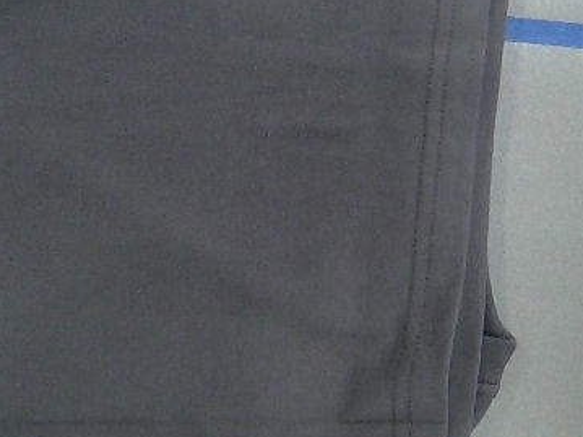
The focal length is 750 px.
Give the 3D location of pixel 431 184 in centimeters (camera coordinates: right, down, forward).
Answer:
(5.5, -1.3, 30.3)

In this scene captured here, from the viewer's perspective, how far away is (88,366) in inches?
11.63

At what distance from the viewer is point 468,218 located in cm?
30.2

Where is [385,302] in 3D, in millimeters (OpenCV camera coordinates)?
(37, 34, 299)

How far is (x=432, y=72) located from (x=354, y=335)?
0.110 metres

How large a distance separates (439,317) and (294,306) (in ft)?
0.188

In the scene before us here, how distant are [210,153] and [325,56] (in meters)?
0.061

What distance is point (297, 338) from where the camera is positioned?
11.70 inches

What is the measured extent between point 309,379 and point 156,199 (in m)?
0.095

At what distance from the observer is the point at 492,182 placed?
11.97 inches

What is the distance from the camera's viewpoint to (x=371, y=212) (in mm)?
301

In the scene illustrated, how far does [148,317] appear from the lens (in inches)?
11.70

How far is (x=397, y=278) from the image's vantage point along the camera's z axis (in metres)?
0.300

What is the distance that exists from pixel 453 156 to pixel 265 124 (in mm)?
76

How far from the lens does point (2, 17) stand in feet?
1.003

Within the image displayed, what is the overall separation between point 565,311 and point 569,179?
0.172 feet

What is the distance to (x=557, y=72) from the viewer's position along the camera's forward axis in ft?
1.010

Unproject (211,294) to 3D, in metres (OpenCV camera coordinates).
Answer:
(-0.032, 0.031, 0.298)
